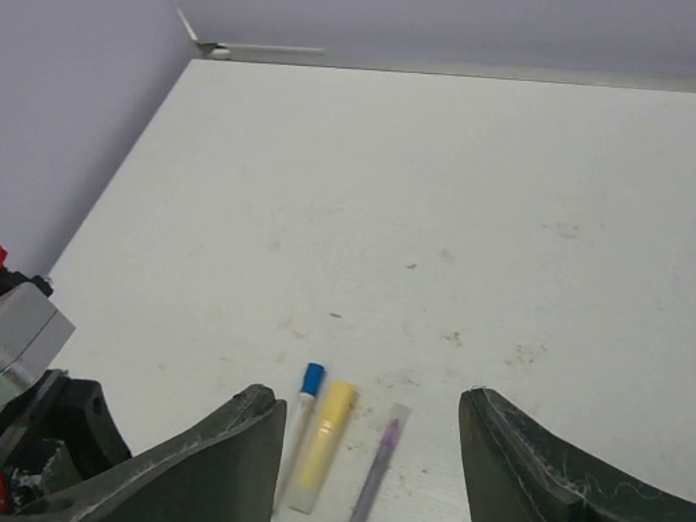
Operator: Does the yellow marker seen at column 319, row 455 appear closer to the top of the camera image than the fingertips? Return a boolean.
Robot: False.
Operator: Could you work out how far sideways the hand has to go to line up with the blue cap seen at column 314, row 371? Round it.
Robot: 6 cm left.
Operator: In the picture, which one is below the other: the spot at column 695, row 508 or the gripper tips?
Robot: The spot at column 695, row 508.
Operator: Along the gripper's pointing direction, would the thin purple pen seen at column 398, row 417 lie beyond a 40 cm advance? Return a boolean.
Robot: False
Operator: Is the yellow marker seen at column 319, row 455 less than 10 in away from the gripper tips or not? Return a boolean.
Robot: False
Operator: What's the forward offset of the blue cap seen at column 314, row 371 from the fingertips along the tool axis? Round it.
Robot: 24 cm.
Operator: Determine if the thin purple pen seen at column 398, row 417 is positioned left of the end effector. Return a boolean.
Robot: False
